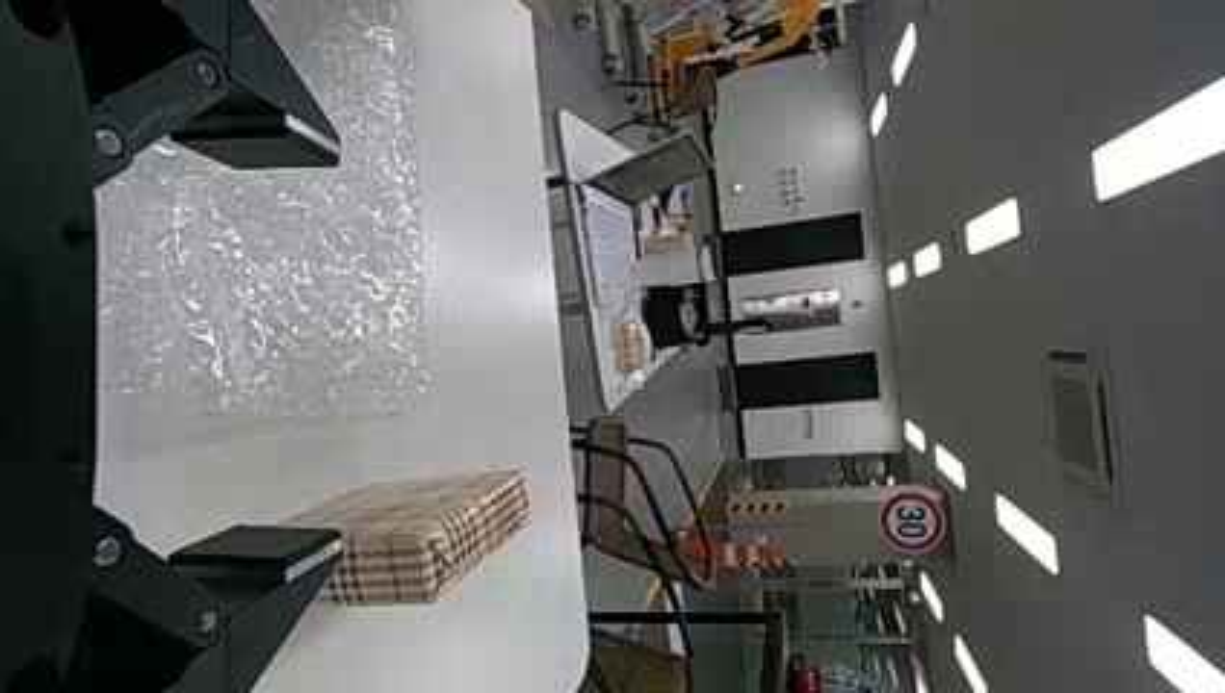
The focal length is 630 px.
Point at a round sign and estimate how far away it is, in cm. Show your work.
Position in the image: (911, 512)
Endpoints: (882, 524), (946, 524)
Size in pixels = 946 − 882 = 64 px
True size ≈ 44.1 cm
Depth = focal length × true size / size in pixels = 630 × 44.1 / 64 = 434.1 cm
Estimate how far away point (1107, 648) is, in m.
3.745
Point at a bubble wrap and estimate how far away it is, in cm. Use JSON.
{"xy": [273, 353], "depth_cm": 31.8}
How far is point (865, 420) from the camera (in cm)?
951.2
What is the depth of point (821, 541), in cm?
784.9
